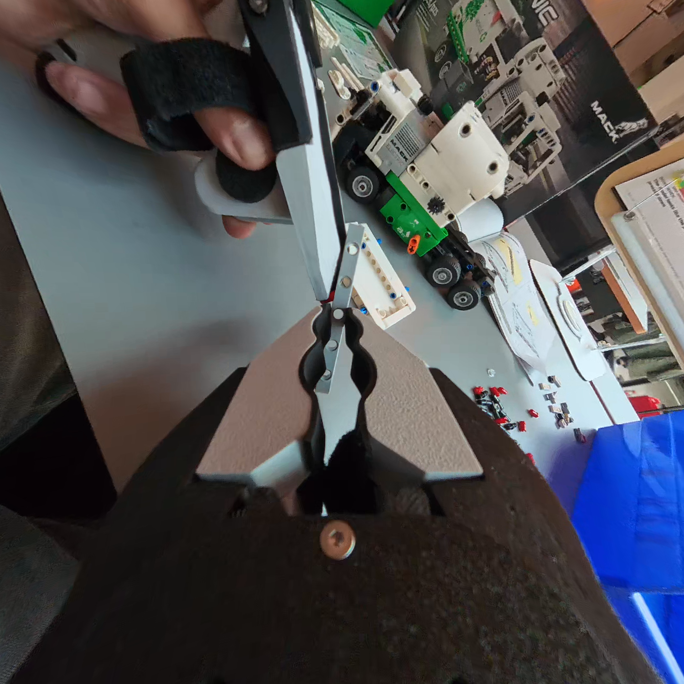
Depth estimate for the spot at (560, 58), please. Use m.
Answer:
0.356 metres
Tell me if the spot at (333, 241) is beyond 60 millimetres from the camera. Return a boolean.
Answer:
true
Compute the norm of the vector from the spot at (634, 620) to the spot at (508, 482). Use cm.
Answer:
26.1 centimetres
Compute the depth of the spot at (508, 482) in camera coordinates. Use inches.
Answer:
2.4 inches
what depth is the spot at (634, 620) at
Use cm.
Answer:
19.3 centimetres
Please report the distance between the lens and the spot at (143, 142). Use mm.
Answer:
138 millimetres
